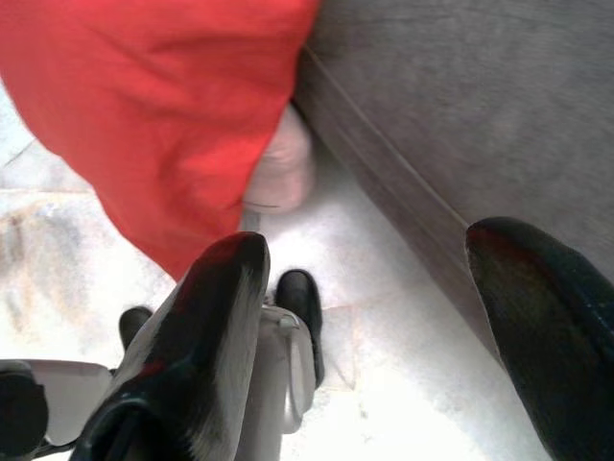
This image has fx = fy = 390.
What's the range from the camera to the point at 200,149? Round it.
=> 10 inches
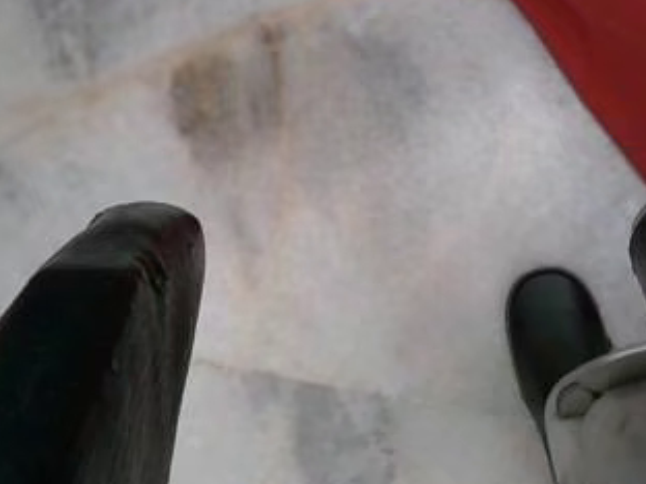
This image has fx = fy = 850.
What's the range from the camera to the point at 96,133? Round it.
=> 27 inches
